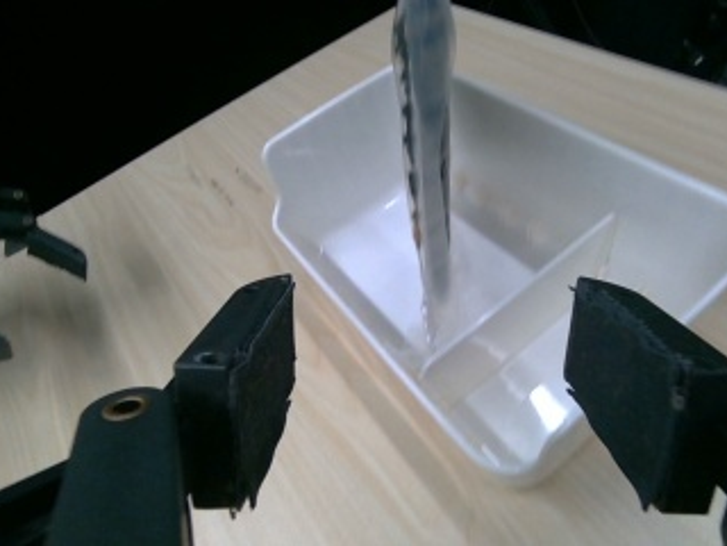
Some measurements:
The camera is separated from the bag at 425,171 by 17.3 cm.
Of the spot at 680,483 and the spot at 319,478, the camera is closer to the spot at 680,483.
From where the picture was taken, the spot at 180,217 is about 43.6 cm away.
